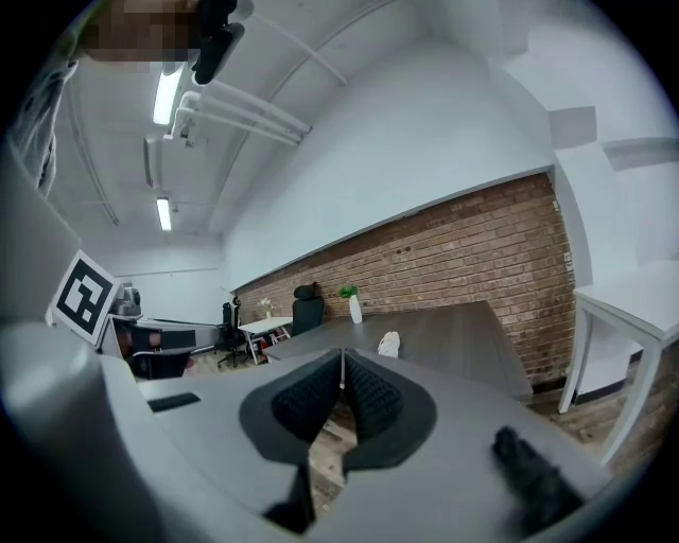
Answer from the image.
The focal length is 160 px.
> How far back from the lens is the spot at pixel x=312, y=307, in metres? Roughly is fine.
About 1.57 m
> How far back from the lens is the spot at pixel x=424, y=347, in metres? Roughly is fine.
About 0.55 m
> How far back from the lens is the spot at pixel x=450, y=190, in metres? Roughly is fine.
About 0.77 m
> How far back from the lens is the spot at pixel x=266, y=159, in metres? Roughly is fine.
About 2.09 m
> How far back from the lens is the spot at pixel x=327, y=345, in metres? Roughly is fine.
About 0.82 m
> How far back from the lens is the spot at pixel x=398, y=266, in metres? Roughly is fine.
About 1.16 m
